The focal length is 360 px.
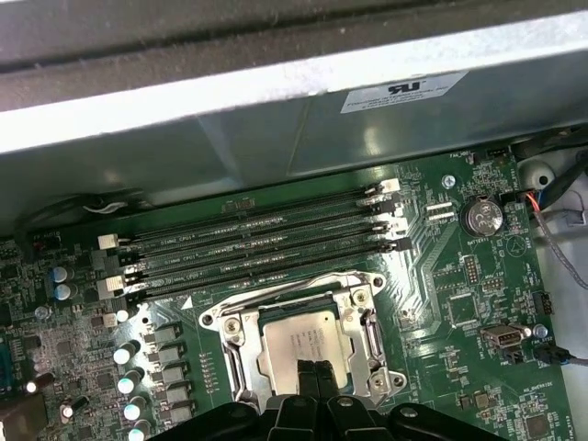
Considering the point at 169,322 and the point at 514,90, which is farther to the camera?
the point at 169,322

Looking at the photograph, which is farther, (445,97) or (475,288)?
(475,288)

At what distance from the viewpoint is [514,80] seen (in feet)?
0.337

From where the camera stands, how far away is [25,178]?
4.51 inches

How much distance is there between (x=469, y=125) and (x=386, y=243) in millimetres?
71

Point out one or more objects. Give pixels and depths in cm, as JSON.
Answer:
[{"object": "cpu", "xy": [303, 343], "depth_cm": 18.8}]

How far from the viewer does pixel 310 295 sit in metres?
0.195

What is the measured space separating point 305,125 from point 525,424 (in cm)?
21.5

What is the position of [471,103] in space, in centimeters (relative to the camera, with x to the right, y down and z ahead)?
(5.8, -4.0, 11.8)

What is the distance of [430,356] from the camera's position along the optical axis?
201 millimetres

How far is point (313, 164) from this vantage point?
174 millimetres

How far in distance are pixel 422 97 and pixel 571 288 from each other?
0.198 metres

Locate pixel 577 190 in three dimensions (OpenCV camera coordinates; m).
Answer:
(0.183, -0.022, 0.231)

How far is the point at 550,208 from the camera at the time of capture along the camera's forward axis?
0.229 m

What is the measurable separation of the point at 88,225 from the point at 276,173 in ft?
0.344

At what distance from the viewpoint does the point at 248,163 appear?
146 millimetres

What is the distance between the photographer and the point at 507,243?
0.208m

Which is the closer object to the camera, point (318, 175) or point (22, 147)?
point (22, 147)
